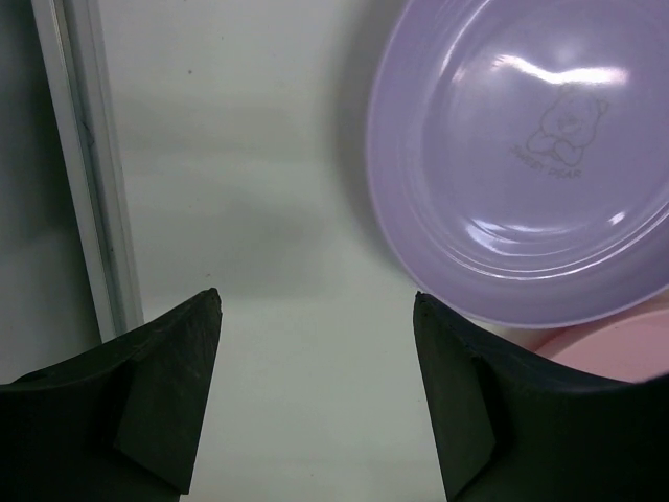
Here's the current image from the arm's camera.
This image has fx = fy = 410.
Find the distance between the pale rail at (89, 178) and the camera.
approx. 20.4 cm
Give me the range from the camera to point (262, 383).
approx. 25.6 cm
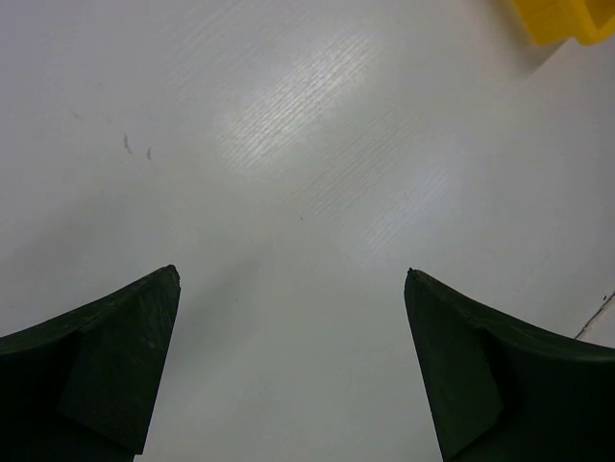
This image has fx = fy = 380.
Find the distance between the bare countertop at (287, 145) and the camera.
approx. 31.7 cm
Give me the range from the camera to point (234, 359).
approx. 32.8 cm
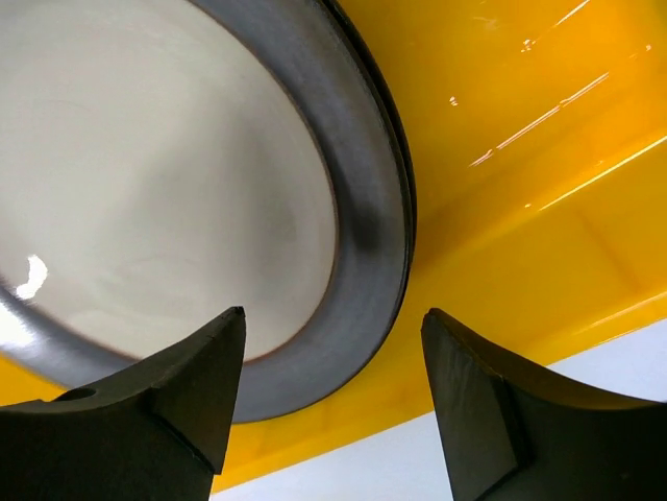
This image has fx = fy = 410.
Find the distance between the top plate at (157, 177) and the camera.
approx. 15.7 cm
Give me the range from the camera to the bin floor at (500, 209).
approx. 16.6 cm
